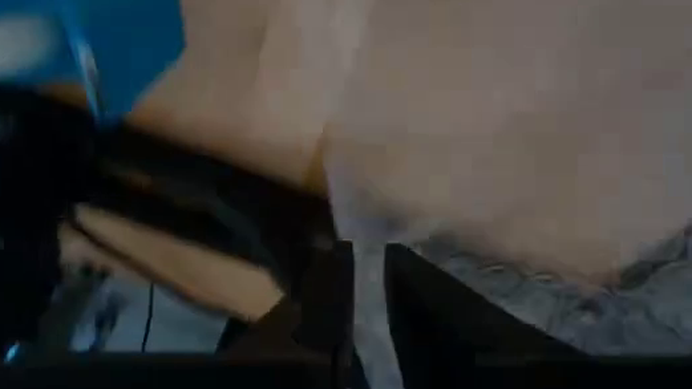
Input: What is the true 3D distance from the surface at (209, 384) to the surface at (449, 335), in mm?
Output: It's about 40 mm.
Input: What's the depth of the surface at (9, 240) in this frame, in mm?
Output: Depth: 188 mm.
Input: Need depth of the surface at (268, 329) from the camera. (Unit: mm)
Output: It's about 62 mm away.
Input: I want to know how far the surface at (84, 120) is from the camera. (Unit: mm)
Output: Maybe 215 mm.
